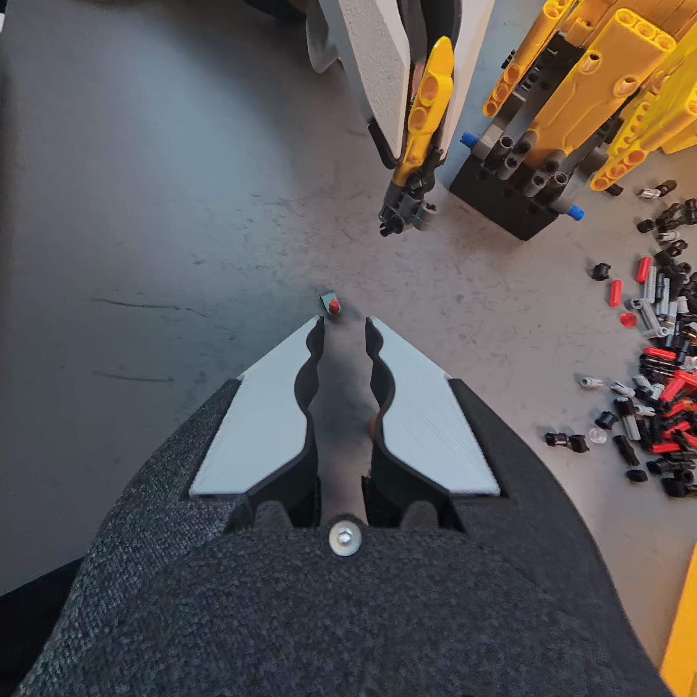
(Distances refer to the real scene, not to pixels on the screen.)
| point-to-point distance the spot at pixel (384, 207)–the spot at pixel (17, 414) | 7.5 inches |
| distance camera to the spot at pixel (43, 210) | 6.0 inches |
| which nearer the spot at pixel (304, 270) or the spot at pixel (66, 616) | the spot at pixel (66, 616) |
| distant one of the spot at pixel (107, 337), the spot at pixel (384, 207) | the spot at pixel (107, 337) |
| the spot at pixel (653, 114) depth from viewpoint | 5.0 inches |
